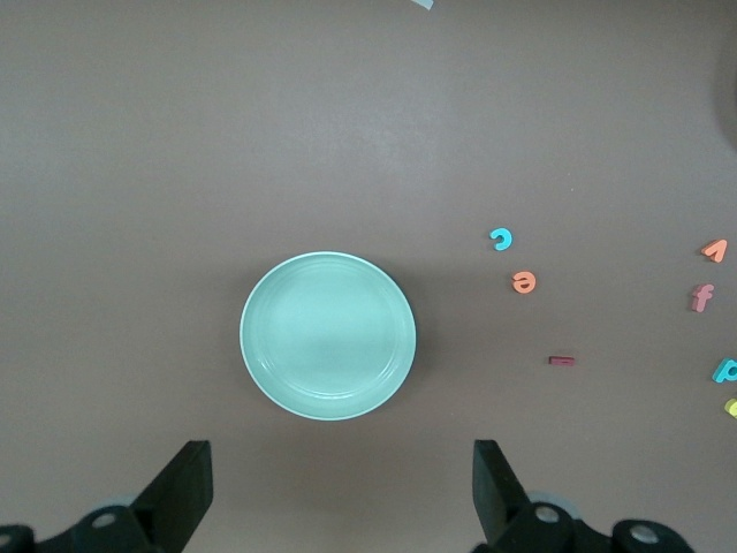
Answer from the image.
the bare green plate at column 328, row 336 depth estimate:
20.6 inches
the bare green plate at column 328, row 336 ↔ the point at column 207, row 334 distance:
5.7 inches
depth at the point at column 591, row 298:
20.3 inches
